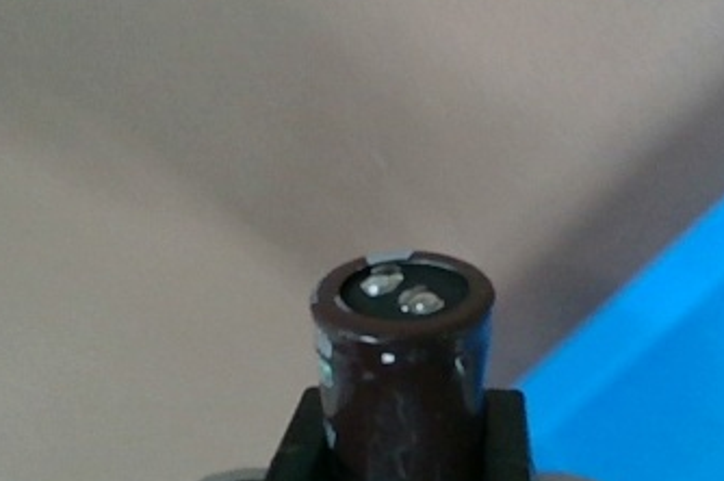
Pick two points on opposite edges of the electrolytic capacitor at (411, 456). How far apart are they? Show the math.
Actual span ~ 2.4 cm
Edges: (334, 456), (482, 456)
Span in pixels = 482 - 334 = 148 px
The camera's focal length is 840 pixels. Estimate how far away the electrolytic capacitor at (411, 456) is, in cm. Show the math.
Distance from the camera = focal length * actual span / span in pixels = 840 * 2.4 / 148 = 13.6 cm
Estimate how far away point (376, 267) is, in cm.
14.6
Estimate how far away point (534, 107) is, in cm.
21.8
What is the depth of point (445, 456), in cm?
13.4
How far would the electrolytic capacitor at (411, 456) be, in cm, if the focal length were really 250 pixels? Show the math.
Distance from the camera = focal length * actual span / span in pixels = 250 * 2.4 / 148 = 4.1 cm
